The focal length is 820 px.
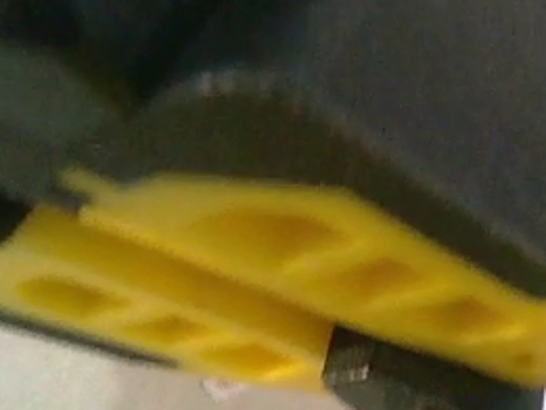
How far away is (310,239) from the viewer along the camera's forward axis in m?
0.06

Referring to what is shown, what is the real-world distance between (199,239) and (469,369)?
0.04 m

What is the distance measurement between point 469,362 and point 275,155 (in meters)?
0.05

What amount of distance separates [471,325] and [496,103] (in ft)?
0.08

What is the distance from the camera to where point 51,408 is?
15.8cm

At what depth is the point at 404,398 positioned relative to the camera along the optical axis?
3.43 inches

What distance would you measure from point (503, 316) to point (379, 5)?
0.116ft

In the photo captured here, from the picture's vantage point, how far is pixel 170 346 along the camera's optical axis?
0.299 ft

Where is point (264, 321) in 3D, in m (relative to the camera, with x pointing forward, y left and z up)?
(0.083, 0.001, -0.012)

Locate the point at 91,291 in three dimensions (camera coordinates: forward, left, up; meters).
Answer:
(0.082, 0.017, -0.008)

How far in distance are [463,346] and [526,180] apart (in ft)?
0.09

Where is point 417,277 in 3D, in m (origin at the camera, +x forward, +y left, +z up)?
(0.066, -0.012, -0.006)

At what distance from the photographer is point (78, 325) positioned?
8.8 cm

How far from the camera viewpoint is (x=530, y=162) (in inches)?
2.39

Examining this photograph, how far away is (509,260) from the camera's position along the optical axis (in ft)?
0.20

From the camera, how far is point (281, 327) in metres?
0.09

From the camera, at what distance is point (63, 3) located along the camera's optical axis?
0.04m
